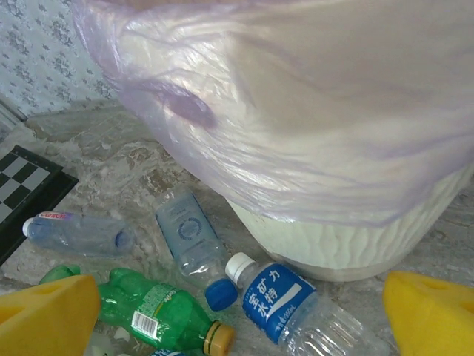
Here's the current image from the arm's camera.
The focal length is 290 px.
Is the blue bottle @ (200, 254) within a 16 cm straight-line reach from the fingertips of the gripper?
No

Should a helper move the green bottle @ (161, 314) left or right, as seen here, to put it in line with the gripper?
Right

To place the green bottle @ (161, 314) at the blue bottle @ (200, 254), would a person move it down or up in the picture?
Up

Assess: does a 6 cm forward motion of the gripper leave the fingertips short of the green bottle @ (161, 314)?
Yes

